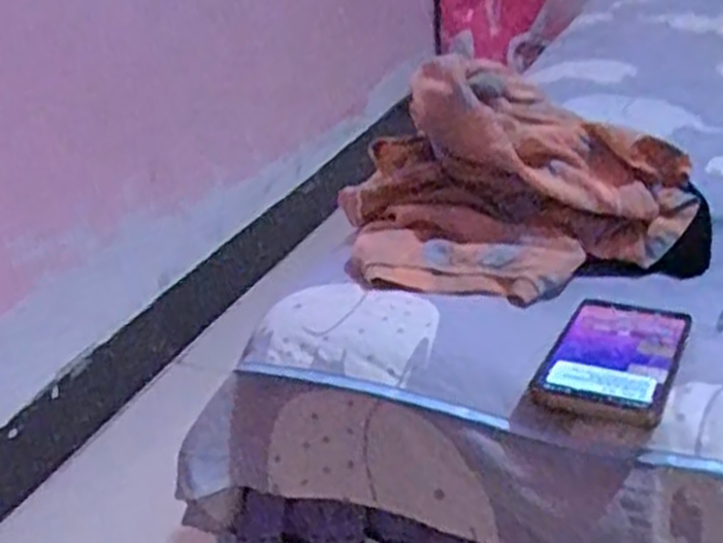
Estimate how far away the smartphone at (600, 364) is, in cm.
58.6
